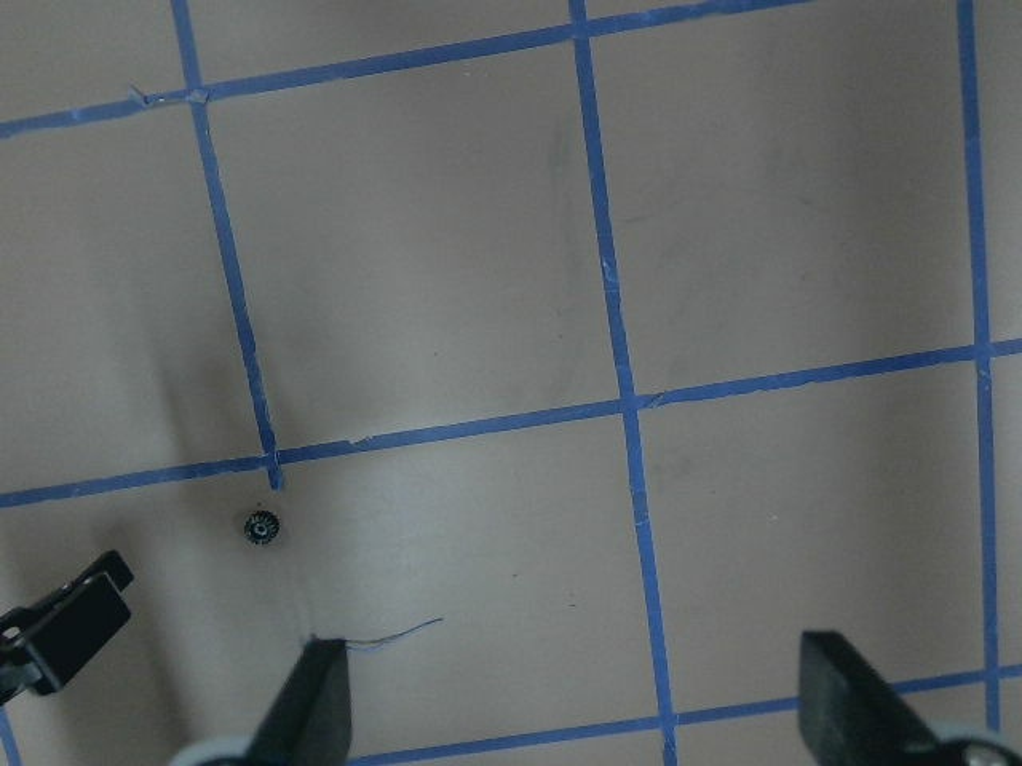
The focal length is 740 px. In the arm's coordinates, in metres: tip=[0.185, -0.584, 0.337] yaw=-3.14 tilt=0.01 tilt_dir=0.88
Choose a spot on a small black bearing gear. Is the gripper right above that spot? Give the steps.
Small black bearing gear: at (264, 525)
Going straight down, the gripper lands at: (536, 408)
Error right in the picture ≈ -0.189 m
Error up in the picture ≈ -0.078 m
Picture right, in the arm's axes = (cos(yaw), sin(yaw)) = (cos(-3.14), sin(-3.14)) = (-1.000, -0.002)
Picture up, in the arm's axes = (-sin(yaw), cos(yaw)) = (0.002, -1.000)
Move = error right × picture right + error up × picture up = -0.189 × (-1.000, -0.002) + (-0.078) × (0.002, -1.000) = (0.189, 0.078) m
New position = tip + move = (0.185, -0.584) + (0.189, 0.078) = (0.374, -0.506) m
Distance to move = √(0.189² + 0.078²) = 0.204 m
Lined up (within 0.02 m)? 0.204 ≥ 0.02, so no
